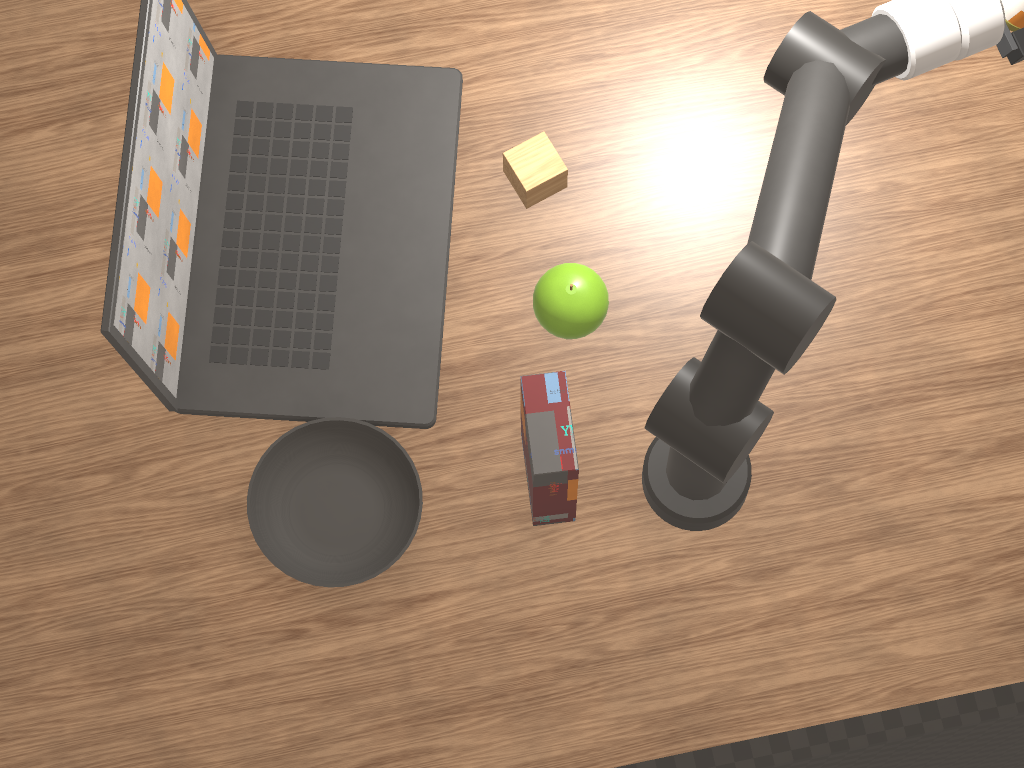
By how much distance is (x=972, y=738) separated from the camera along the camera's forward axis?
1755 mm

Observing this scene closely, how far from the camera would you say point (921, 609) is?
7.465ft

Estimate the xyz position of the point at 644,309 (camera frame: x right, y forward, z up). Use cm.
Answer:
(12.4, 236.4, 6.9)

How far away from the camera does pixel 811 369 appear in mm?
2345

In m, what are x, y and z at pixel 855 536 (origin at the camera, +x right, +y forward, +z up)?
(0.311, 2.296, -0.138)

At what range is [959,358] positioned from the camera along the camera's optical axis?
234.7 cm

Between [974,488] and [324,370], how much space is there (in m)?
0.60

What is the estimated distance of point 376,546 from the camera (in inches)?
90.09

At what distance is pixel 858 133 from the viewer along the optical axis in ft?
7.93

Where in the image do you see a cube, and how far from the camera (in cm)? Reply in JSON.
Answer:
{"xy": [535, 170], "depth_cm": 235.9}

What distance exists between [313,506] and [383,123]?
0.38 metres

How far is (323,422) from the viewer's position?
7.545 ft

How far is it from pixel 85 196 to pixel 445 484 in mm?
445

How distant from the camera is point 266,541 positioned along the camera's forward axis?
227.4cm

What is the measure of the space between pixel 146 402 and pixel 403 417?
0.784 ft

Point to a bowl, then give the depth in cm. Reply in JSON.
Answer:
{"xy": [334, 502], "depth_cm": 230.5}
